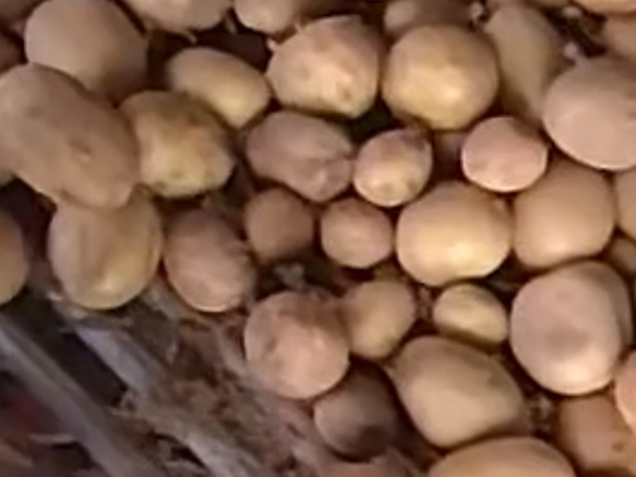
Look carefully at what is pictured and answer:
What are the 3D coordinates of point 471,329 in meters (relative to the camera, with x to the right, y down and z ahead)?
(0.063, 0.038, 0.647)

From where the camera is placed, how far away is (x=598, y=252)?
0.659 metres

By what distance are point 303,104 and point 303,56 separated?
21 millimetres

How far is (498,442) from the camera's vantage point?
0.612 metres

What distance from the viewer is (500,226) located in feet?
2.161

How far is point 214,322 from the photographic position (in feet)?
2.145

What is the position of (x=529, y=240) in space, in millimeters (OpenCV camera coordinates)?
(88, 1, 659)

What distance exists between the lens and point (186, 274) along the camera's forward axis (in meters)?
0.644

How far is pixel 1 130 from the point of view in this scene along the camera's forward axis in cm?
62.6

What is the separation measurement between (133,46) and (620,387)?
254 mm

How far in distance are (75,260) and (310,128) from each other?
0.117 m

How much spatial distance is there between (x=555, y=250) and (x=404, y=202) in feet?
0.216

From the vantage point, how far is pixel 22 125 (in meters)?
0.619

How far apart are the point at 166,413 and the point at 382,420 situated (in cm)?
9.0

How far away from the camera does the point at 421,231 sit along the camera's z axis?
25.57 inches

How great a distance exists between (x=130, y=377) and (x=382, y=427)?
4.46 inches

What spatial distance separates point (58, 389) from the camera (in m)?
0.651

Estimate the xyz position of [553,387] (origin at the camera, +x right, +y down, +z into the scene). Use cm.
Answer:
(9.5, 6.1, 63.7)
